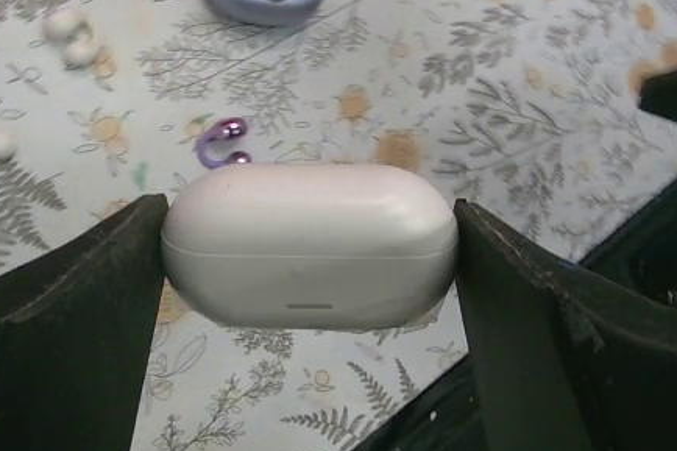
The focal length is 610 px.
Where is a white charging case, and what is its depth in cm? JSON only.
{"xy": [300, 244], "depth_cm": 12.7}
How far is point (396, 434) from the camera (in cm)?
31.7
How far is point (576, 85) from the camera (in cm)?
41.3
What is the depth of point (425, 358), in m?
0.329
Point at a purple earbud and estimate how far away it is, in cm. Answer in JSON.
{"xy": [226, 130], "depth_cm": 29.9}
